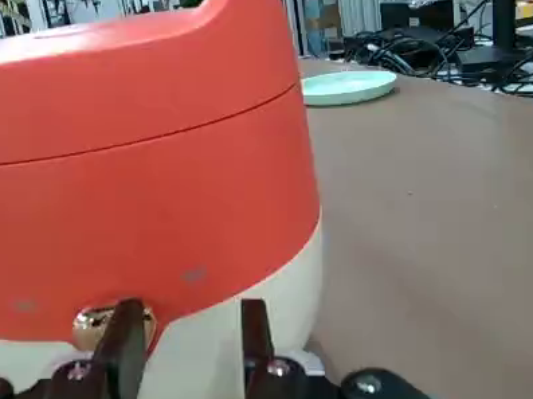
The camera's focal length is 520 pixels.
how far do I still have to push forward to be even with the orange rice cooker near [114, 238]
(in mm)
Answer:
14
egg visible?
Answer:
no
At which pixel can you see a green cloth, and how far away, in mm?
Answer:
green cloth not visible
